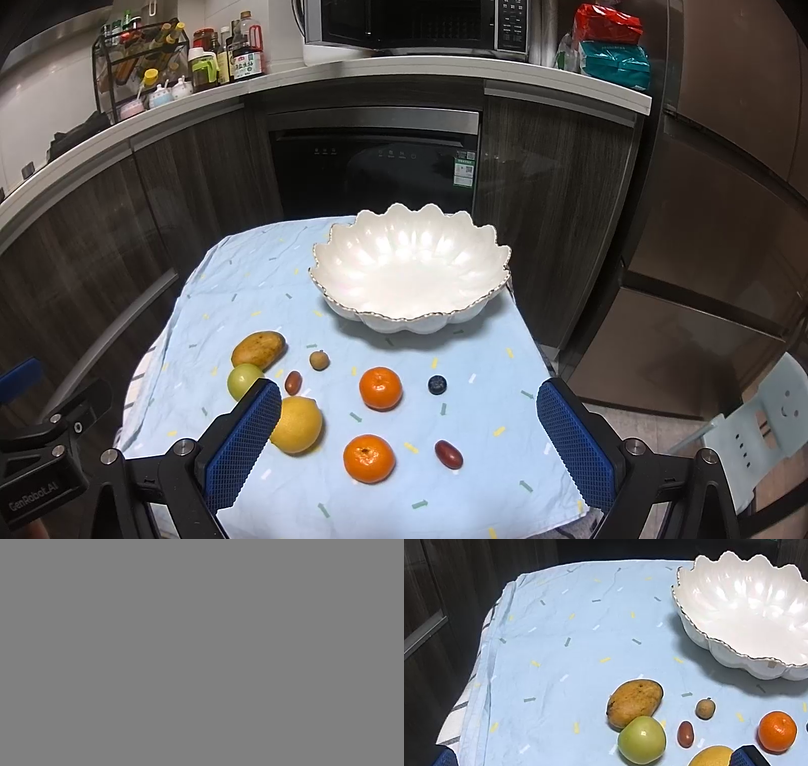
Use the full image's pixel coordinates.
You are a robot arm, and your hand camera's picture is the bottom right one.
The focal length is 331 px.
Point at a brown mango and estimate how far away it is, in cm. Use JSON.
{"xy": [634, 701], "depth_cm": 34.6}
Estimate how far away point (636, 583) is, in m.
0.580
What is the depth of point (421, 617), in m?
0.605
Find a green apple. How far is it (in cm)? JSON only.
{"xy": [642, 740], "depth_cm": 30.3}
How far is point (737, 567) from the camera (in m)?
0.524
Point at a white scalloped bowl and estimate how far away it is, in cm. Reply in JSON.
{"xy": [763, 613], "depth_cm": 49.5}
